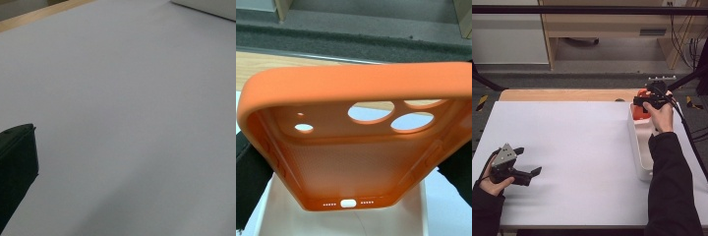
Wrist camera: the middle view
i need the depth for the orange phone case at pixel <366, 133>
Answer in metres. About 0.079 metres
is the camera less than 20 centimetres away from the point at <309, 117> Yes
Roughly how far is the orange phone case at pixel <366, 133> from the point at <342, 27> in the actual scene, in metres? About 1.412 metres
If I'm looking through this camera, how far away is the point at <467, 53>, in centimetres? About 131.1 centimetres
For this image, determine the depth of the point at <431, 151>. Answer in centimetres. About 9.0 centimetres
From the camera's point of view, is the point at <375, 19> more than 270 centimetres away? No
